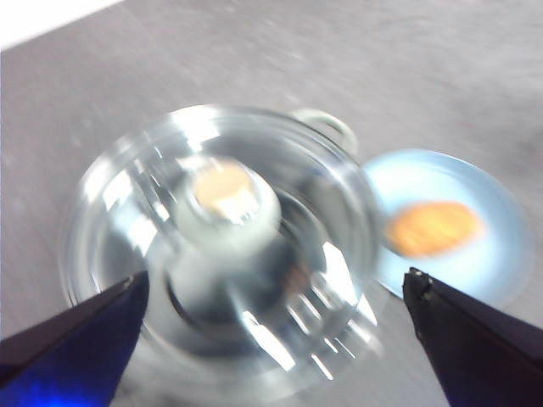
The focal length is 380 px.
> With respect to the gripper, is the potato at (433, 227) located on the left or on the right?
right
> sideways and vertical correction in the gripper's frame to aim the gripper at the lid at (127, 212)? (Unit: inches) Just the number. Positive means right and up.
[-5.1, -2.0]
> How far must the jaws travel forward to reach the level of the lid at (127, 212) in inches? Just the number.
7.6
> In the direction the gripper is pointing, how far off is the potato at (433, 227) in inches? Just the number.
10.4
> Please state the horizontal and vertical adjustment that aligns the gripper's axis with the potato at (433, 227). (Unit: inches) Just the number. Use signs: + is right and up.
[6.6, -3.8]
